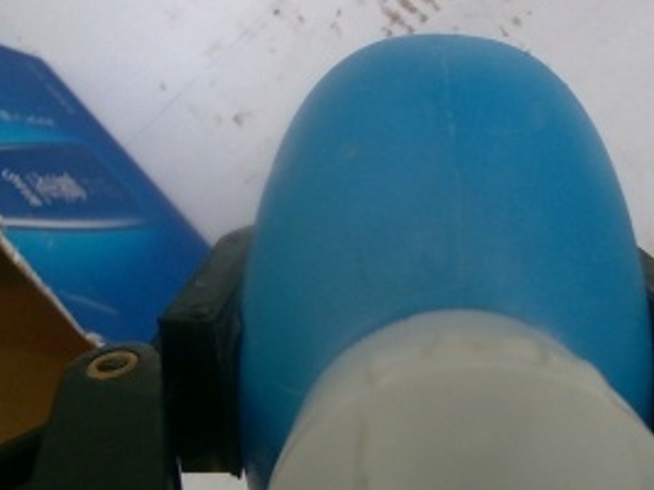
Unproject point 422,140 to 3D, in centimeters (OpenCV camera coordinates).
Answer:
(1.5, -1.6, 8.0)

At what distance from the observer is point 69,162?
12.33 inches

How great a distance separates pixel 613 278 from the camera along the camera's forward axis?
77 millimetres

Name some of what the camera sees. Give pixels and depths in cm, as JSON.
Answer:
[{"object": "bottle", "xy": [449, 199], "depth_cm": 7.6}, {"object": "blue box", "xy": [55, 194], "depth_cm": 27.9}]

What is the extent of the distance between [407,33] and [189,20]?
0.149m

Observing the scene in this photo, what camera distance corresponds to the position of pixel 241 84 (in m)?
0.366

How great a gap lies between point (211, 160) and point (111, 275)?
13.5cm

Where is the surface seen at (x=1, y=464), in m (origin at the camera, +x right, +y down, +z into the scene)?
(-0.041, 0.028, 0.072)

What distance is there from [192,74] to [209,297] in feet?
1.058

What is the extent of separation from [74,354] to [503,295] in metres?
0.340

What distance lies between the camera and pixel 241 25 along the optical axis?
36.0cm

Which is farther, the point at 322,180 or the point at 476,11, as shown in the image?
the point at 476,11

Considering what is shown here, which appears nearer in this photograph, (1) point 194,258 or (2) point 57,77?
(1) point 194,258

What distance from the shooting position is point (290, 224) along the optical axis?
8.3cm

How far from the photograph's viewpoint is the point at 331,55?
35.3 cm

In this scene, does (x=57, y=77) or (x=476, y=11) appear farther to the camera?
(x=57, y=77)

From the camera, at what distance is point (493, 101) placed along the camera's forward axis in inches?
3.28

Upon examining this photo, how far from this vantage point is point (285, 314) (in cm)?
7.9
